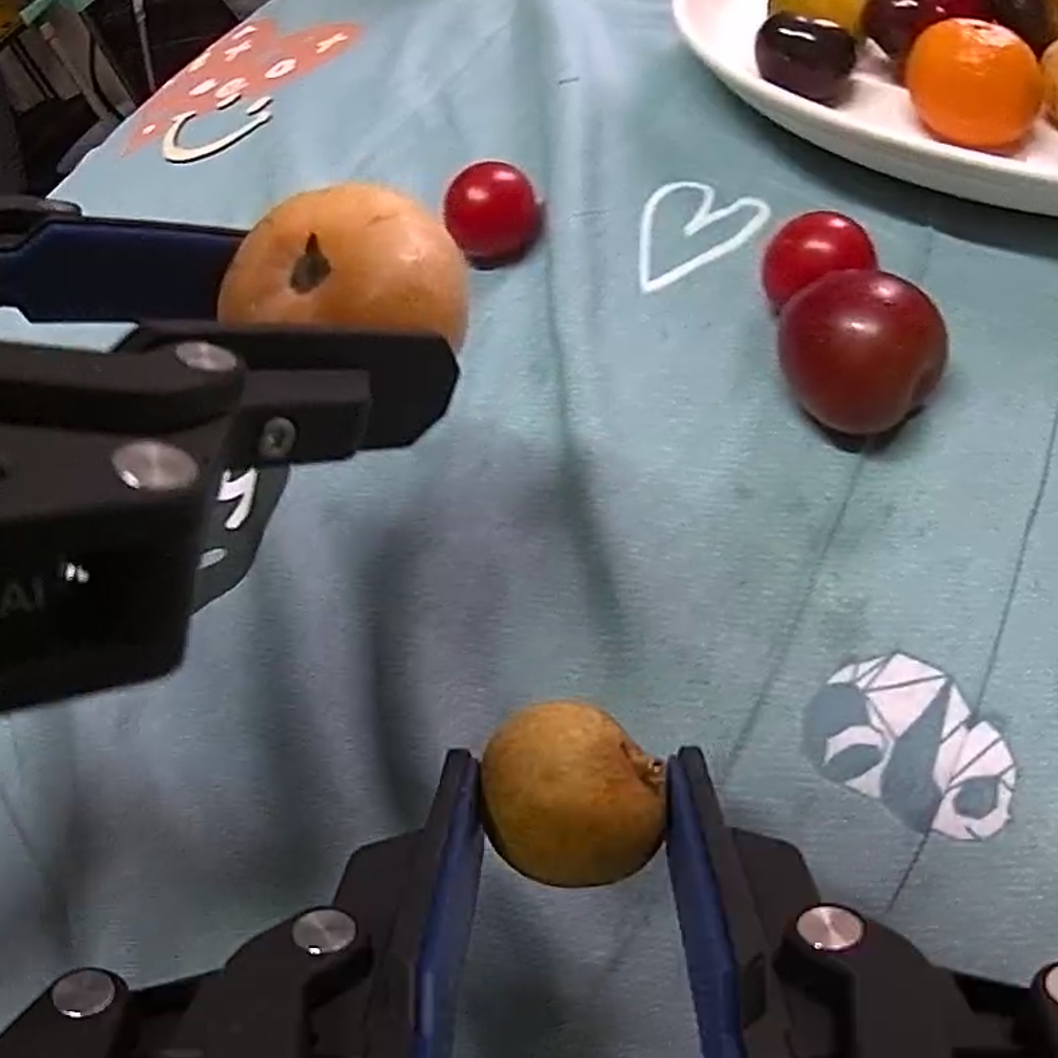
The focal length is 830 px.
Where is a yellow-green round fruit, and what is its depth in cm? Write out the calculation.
Position in the image: (571, 794)
Edges: (573, 701), (573, 887)
Apparent span = 887 - 701 = 186 px
Actual span ≈ 2.6 cm
Distance = focal length × actual span / apparent span = 830 × 2.6 / 186 = 11.6 cm
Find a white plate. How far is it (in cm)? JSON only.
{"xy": [720, 2], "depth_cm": 27.6}
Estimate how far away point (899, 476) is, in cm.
18.3
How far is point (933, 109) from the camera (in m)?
0.215
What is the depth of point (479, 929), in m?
0.153
